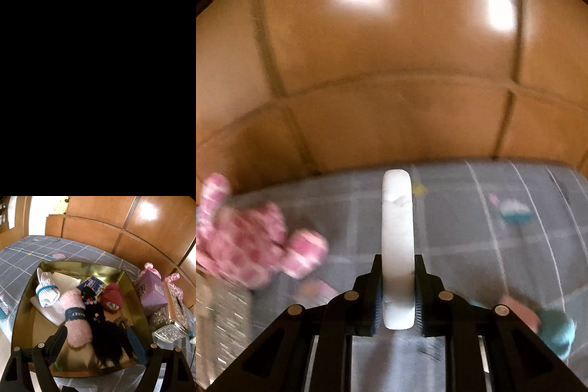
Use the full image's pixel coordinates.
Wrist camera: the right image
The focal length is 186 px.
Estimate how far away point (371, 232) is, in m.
0.258
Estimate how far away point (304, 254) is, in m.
0.207
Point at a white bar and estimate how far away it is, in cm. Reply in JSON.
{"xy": [397, 229], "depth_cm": 10.8}
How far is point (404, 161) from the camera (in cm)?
35.1
